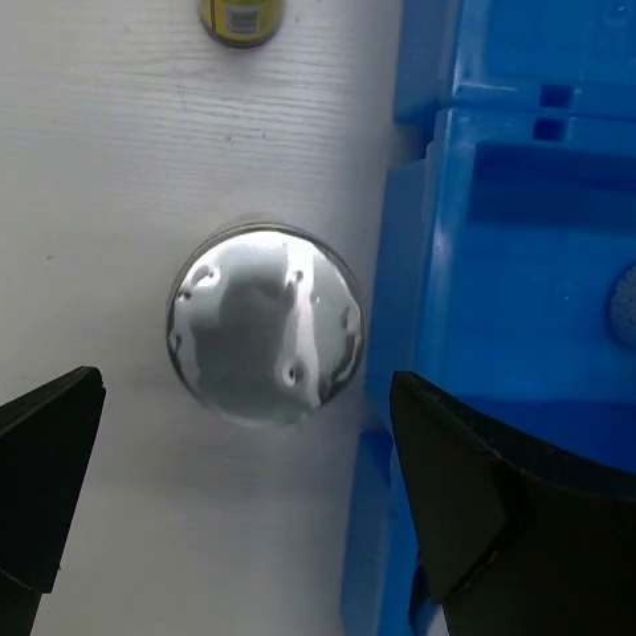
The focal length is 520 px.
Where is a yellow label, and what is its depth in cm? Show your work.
Position in the image: (237, 20)
Edges: (204, 21), (280, 21)
Apparent size = 280 − 204 = 76 px
True size ≈ 3.6 cm
Distance = focal length × true size / apparent size = 520 × 3.6 / 76 = 24.6 cm
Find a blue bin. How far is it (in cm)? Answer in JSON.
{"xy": [591, 58], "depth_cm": 17.5}
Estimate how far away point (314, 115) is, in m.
0.275
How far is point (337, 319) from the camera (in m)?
0.146
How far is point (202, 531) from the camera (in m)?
0.325
